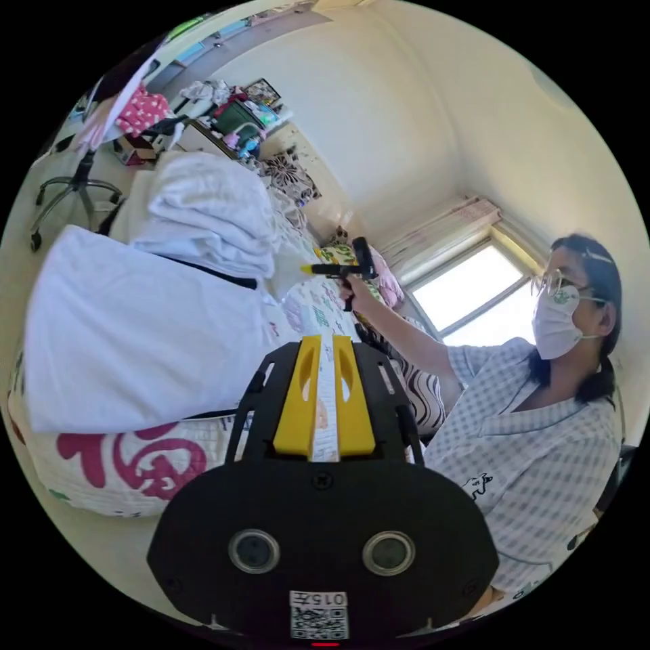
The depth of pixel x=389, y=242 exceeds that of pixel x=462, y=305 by 1.8 ft.
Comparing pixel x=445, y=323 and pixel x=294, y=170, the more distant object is pixel x=445, y=323.
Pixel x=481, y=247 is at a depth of 7.0 ft.
